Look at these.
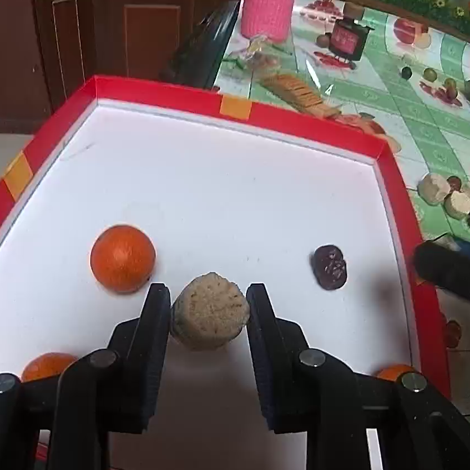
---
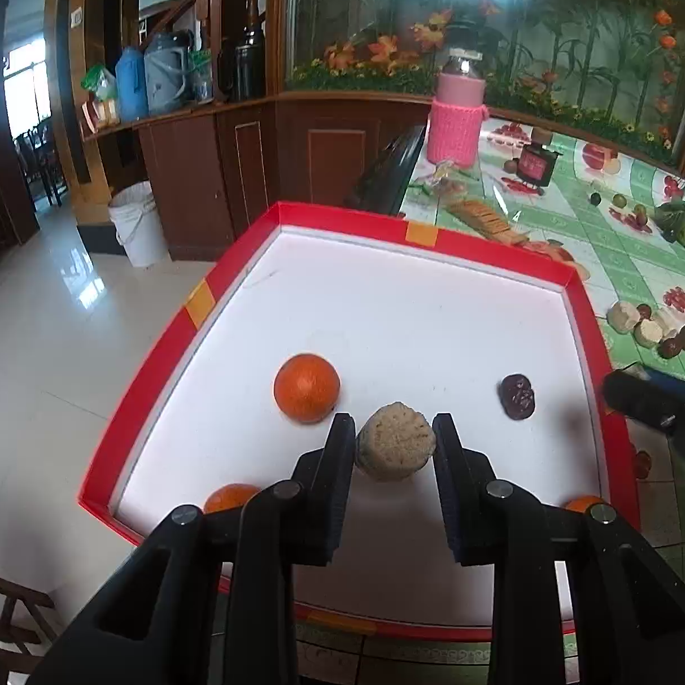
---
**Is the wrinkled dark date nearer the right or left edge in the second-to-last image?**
Right.

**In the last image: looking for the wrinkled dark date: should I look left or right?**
Right.

